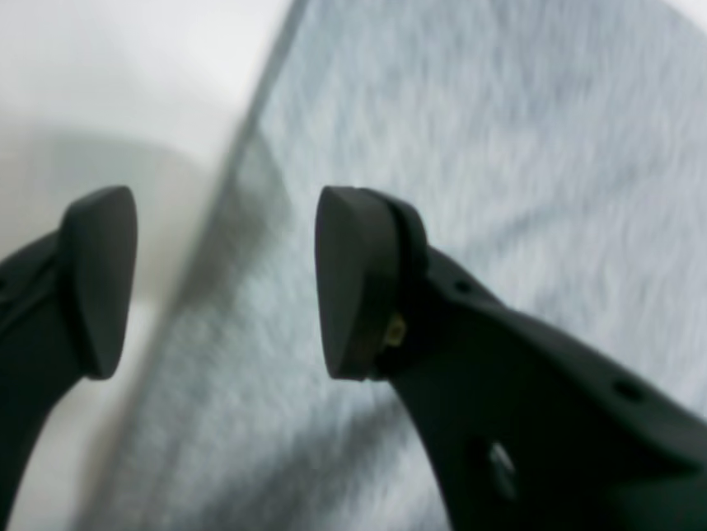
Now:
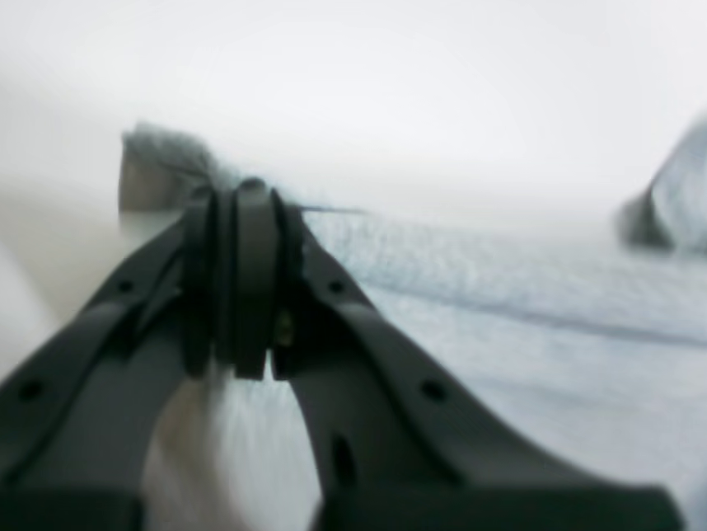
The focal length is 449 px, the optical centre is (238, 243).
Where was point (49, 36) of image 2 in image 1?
out of view
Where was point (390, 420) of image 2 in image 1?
on the gripper
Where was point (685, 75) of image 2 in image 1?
out of view
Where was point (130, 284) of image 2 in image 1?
on the gripper
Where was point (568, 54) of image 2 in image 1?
out of view
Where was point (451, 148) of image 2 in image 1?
out of view
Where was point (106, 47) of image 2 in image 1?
out of view
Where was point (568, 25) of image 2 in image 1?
out of view
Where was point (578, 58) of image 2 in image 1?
out of view
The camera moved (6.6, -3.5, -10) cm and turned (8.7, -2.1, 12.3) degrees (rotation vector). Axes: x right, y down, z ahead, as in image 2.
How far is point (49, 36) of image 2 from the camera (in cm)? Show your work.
Same point in image 1: out of view, so can't triangulate
Estimated depth ~ 26.3 cm
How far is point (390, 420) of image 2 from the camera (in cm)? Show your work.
Same point in image 1: it moves with the camera, so can't triangulate
Estimated depth ~ 6.1 cm
